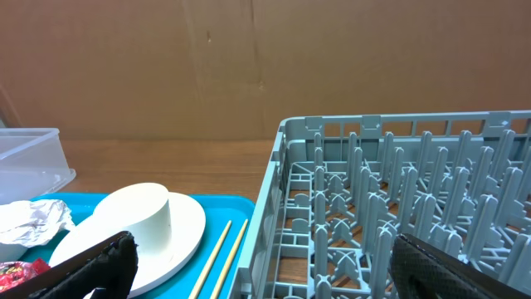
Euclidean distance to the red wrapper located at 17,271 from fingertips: 35.2 cm
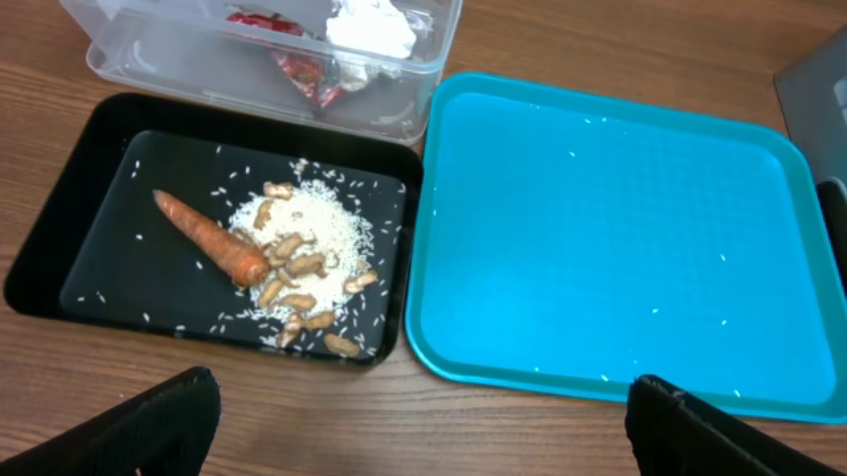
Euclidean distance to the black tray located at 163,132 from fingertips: 38.6 cm
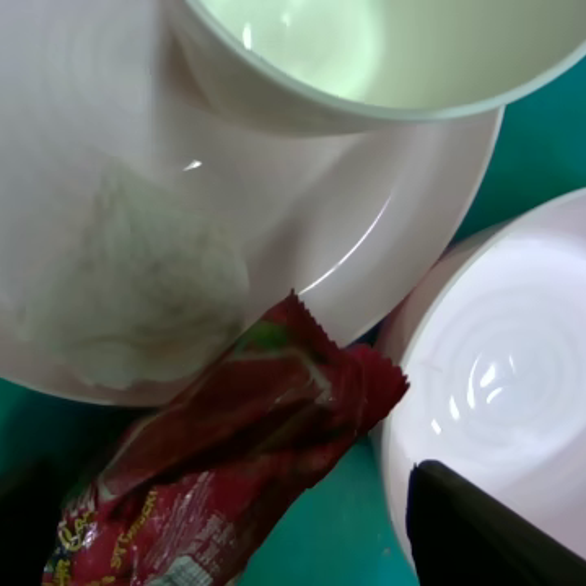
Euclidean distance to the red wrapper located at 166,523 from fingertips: 5.1 cm
